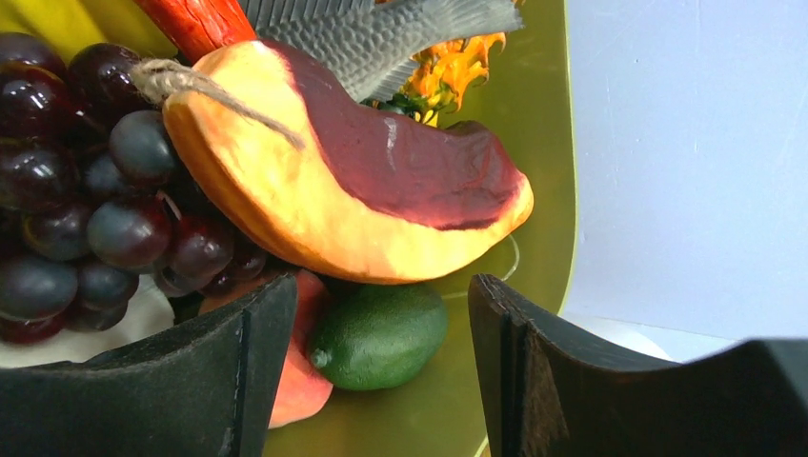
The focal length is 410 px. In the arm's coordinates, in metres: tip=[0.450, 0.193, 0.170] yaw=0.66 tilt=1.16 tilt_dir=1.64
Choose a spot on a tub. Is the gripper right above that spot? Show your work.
Tub: at (545, 143)
Spot straight below the gripper: (357, 278)
Gap right in the image: about 0.181 m
Gap up in the image: about 0.078 m
Image right, in the arm's axes = (cos(yaw), sin(yaw)) = (cos(0.66), sin(0.66)) = (0.790, 0.613)
Image up, in the arm's axes = (-sin(yaw), cos(yaw)) = (-0.613, 0.790)
Move = gap right * image right + gap up * image up = 0.181 * (0.790, 0.613) + 0.078 * (-0.613, 0.790) = (0.095, 0.173) m
Target = tip + move = (0.450, 0.193) + (0.095, 0.173) = (0.545, 0.366) m
Distance to move = sqrt(0.095^2 + 0.173^2) = 0.197 m
Lined up (within 0.02 m)? 0.197 >= 0.02, so no
